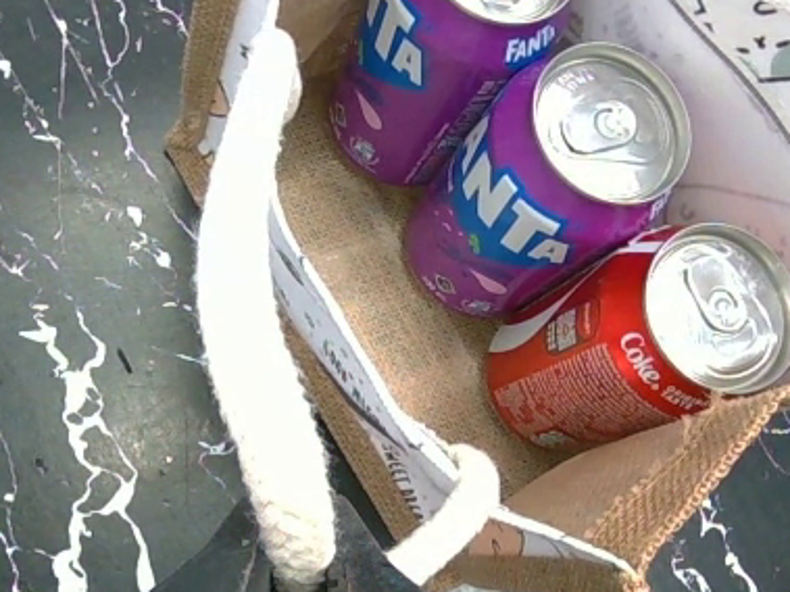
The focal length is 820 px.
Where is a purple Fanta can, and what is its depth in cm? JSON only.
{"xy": [572, 163], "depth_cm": 24.3}
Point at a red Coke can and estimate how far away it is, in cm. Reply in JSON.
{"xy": [688, 317], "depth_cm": 24.2}
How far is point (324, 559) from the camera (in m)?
0.110
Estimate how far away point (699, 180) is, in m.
0.276
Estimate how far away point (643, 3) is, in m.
0.252
